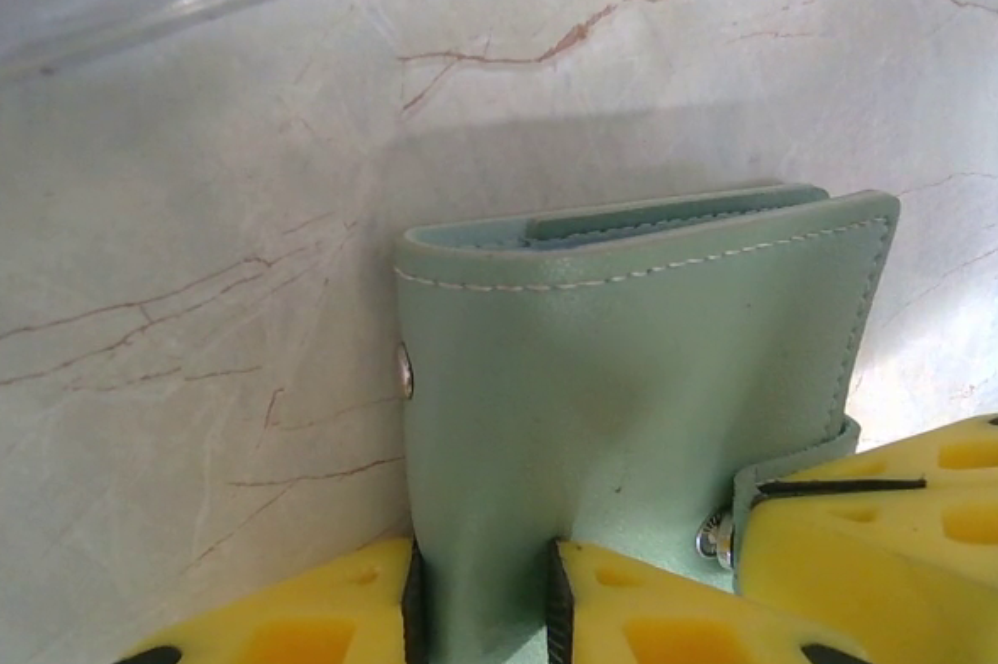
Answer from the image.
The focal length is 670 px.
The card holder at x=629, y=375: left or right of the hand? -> Right
